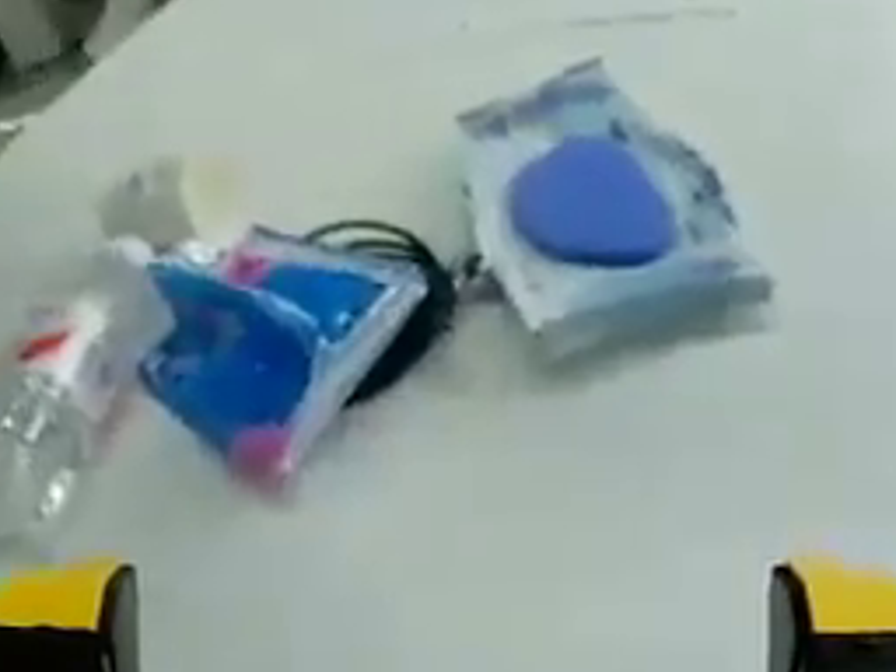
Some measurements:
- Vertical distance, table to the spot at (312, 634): 0.0 inches
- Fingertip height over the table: 4.5 inches
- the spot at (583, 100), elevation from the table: 0.7 inches
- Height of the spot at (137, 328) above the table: 0.9 inches
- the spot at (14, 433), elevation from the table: 1.7 inches
